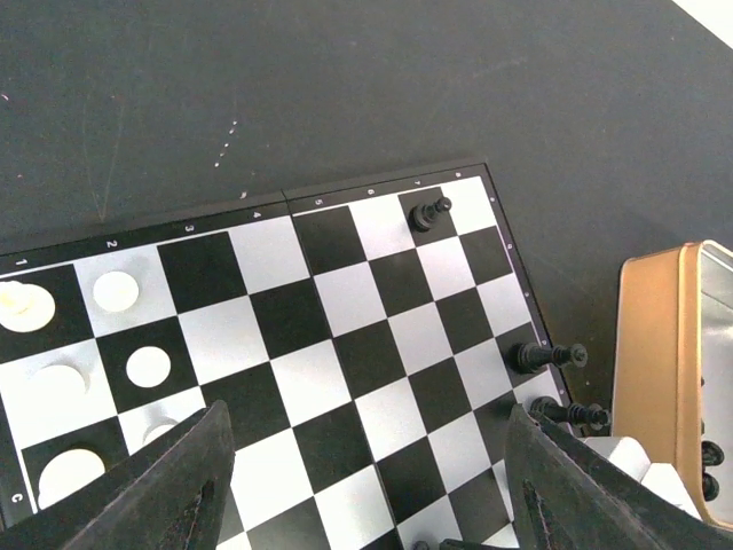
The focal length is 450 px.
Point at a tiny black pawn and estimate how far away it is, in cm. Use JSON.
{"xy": [530, 358], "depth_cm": 25.6}
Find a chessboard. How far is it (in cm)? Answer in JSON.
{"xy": [352, 335], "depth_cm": 22.3}
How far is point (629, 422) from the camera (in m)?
0.30
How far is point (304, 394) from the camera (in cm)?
20.6
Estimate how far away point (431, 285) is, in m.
0.25
